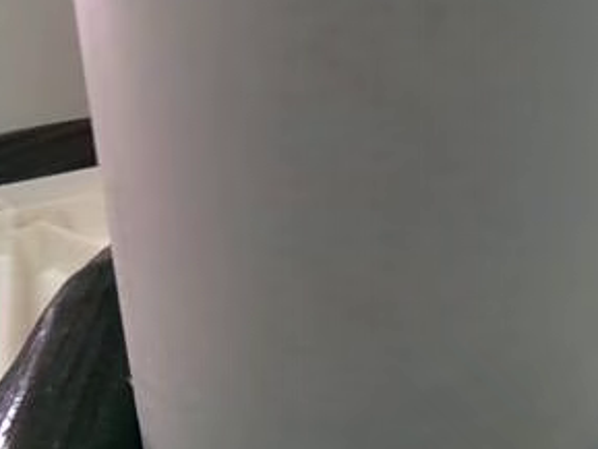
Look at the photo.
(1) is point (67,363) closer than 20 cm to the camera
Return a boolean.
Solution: True
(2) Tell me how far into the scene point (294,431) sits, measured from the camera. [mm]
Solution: From the viewpoint of this photo, point (294,431) is 55 mm away.
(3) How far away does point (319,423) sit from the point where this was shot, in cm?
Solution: Along the camera's viewing axis, point (319,423) is 5.4 cm out.
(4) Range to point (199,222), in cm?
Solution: The camera sees point (199,222) at a depth of 5.2 cm.
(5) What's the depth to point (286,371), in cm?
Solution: Point (286,371) lies at roughly 5.4 cm from the camera.
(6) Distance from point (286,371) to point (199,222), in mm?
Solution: Between point (199,222) and point (286,371), the distance is 11 mm.
